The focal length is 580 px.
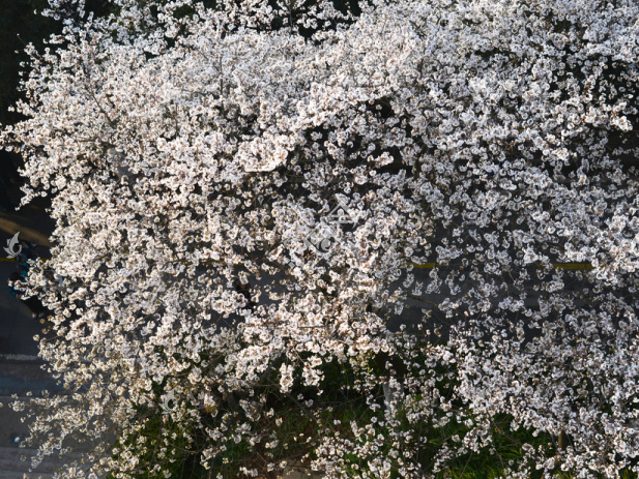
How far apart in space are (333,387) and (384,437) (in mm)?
1797

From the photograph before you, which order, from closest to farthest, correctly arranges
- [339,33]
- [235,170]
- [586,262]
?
[235,170] < [339,33] < [586,262]

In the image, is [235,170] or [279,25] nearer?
[235,170]

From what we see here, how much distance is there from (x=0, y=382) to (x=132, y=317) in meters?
6.68

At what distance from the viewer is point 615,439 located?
8.47 meters

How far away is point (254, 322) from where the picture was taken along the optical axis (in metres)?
9.04

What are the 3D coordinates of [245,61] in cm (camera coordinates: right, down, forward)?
(-144, -349, 1149)

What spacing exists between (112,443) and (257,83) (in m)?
7.78

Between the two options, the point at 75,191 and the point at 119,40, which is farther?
the point at 119,40

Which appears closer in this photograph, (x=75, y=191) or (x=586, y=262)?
(x=75, y=191)

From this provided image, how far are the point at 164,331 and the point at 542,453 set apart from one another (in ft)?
20.6

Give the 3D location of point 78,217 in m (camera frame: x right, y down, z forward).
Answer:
(-4.56, -0.41, 11.09)

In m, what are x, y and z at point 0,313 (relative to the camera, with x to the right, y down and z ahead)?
(-8.39, 1.96, 15.42)

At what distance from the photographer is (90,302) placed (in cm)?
1034

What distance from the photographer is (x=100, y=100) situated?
11.6 meters

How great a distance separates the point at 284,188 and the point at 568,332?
6214mm

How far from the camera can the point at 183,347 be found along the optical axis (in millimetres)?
10268

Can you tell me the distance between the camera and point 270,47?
39.8ft

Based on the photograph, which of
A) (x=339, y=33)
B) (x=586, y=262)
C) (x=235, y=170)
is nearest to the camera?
(x=235, y=170)

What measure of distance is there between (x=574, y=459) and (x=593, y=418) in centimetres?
70

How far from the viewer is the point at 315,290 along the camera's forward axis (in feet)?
33.5

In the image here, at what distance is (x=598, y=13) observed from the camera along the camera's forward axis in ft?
36.5

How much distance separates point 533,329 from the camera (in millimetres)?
13165
